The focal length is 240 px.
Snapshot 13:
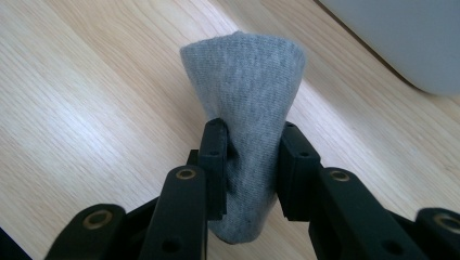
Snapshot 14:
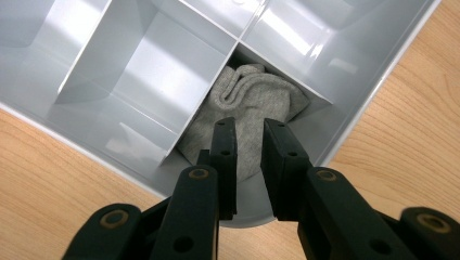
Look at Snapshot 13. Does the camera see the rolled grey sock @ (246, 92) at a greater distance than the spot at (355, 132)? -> no
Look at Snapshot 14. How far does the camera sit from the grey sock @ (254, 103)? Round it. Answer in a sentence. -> I'd say 5 in.
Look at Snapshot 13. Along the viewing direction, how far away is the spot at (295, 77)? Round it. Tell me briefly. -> Roughly 3 in from the viewpoint.
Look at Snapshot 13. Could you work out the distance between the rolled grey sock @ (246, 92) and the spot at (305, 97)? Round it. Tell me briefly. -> 3 in
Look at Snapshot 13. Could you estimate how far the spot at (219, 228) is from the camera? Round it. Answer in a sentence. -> I'd estimate 4 in.
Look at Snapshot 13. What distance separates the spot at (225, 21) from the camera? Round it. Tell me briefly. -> Somewhere near 5 in.
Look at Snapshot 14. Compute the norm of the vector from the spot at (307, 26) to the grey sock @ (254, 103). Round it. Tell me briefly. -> Looks like 3 in.
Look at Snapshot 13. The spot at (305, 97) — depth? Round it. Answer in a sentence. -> The depth is 5 in.
